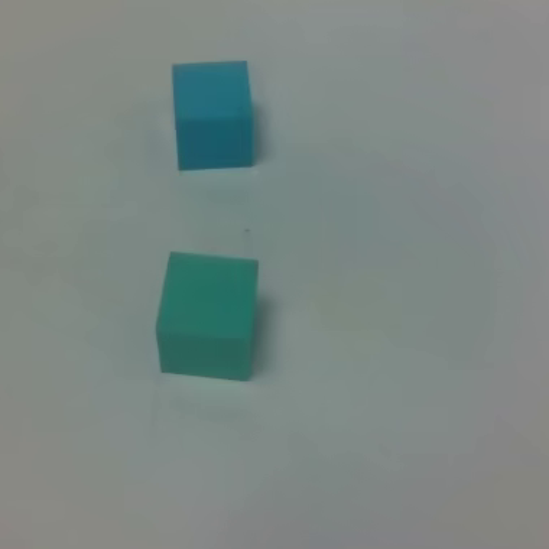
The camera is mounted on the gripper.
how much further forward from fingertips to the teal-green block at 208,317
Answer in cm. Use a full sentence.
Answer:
Counting only the direction the gripper points, the teal-green block at 208,317 is ahead of the jaw tips by 22.4 cm.
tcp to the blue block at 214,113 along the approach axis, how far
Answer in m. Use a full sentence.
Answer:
To be level with the blue block at 214,113, the gripper must still advance 0.327 m.
